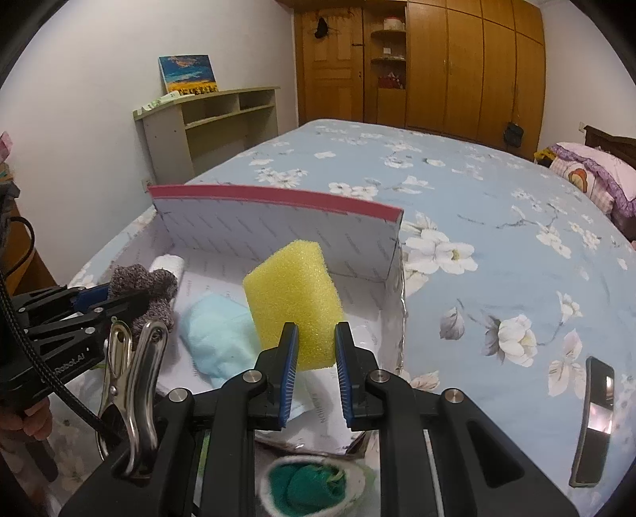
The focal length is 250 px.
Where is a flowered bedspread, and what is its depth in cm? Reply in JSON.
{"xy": [522, 278], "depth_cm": 24.1}
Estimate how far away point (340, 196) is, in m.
0.178
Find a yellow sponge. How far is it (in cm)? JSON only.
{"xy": [292, 286], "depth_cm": 12.6}
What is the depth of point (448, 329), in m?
0.187
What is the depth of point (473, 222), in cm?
33.6
